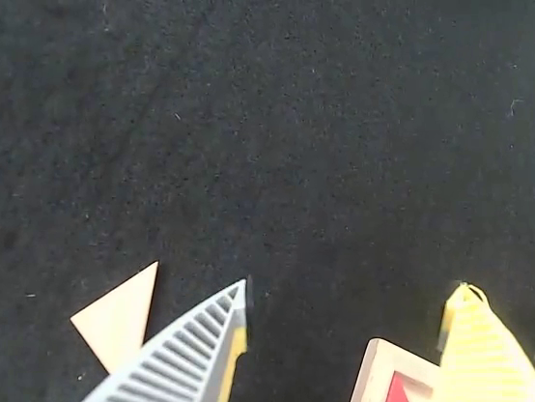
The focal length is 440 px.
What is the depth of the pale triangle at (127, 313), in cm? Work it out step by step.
Physical size ≈ 2.0 cm
Endpoints: (112, 290), (143, 336)
Size in the image = √((143 - 112)² + (336 - 290)²) = 55 px
Depth = focal length × physical size / size in the image = 440 × 2.0 / 55 = 16.0 cm
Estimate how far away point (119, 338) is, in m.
0.155
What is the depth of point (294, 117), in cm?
21.1
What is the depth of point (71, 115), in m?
0.177
